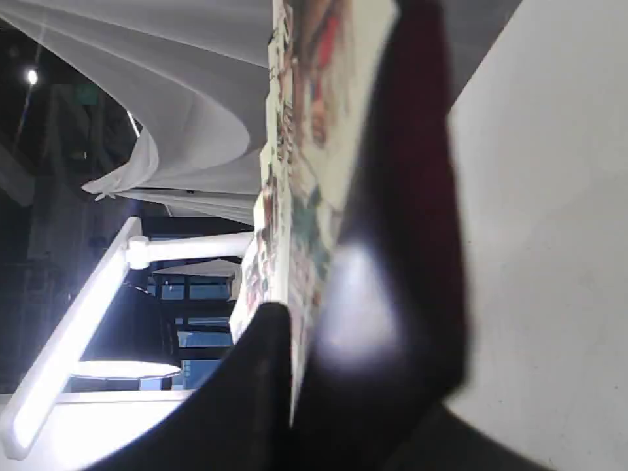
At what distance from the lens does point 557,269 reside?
35.2 centimetres

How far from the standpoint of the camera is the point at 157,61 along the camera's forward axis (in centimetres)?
174.2

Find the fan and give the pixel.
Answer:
(307, 163)

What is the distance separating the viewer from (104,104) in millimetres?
5368

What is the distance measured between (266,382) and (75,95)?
18.658 feet

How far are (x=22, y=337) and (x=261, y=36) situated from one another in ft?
12.53

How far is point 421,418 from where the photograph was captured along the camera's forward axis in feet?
0.24

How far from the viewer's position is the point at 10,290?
4.48 meters

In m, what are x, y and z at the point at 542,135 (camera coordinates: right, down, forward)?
(0.142, -0.062, 0.366)

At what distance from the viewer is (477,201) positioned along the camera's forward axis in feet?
1.57

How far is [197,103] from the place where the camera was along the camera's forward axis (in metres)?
2.03

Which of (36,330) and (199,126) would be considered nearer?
(199,126)

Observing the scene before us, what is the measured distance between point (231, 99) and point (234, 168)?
522 mm

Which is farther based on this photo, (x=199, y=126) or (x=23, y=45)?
(x=23, y=45)

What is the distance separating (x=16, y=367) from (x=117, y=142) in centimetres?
229.6

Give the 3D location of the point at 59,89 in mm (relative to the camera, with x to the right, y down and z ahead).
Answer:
(-2205, -1263, 5027)

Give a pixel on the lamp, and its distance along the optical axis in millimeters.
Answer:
(78,339), 476 millimeters

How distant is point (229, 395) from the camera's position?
7.9cm

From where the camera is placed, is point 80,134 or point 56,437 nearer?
point 56,437
